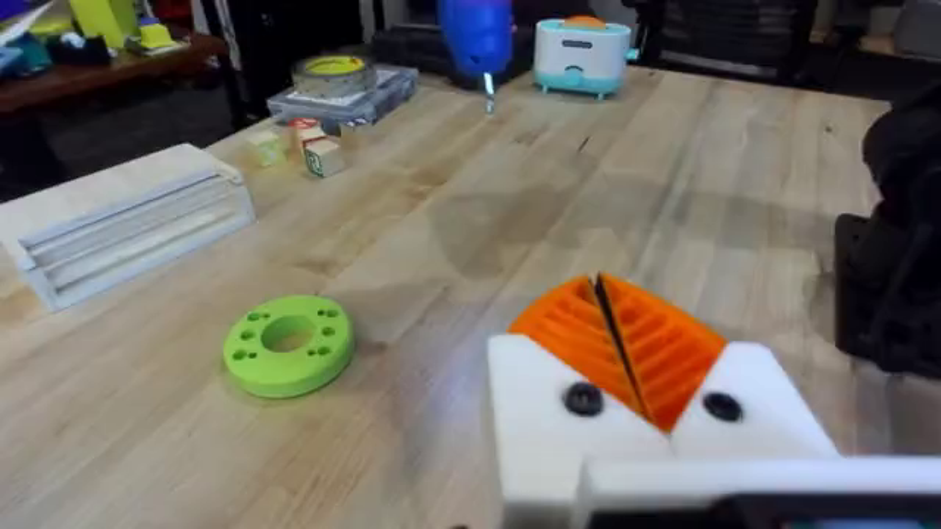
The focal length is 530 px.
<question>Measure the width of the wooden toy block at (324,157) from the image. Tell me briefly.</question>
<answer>About 43 millimetres across.</answer>
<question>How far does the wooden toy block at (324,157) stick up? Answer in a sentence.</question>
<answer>It's 32 millimetres tall.</answer>
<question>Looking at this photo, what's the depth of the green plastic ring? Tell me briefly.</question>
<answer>Estimated at 393 millimetres.</answer>
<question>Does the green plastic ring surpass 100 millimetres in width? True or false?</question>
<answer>false</answer>
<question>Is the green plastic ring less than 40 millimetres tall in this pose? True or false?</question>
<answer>true</answer>
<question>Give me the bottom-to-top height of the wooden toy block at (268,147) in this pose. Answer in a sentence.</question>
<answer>Its top is 30 millimetres up.</answer>
